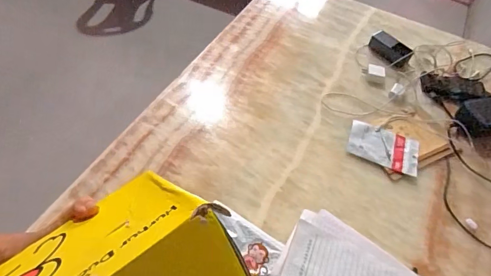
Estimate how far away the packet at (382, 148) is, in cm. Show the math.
Opposite edges: (349, 134), (418, 160)
Physical size ~ 18.8 cm
Size in pixels = sqrt((418 - 349)**2 + (160 - 134)**2) = 74 px
Focal length ~ 350 px
Distance = focal length * physical size / size in pixels = 350 * 18.8 / 74 = 88.9 cm
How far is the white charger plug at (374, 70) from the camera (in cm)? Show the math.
Opposite edges: (365, 69), (386, 74)
Physical size ~ 6.5 cm
Size in pixels = sqrt((386 - 365)**2 + (74 - 69)**2) = 22 px
Distance = focal length * physical size / size in pixels = 350 * 6.5 / 22 = 103.4 cm
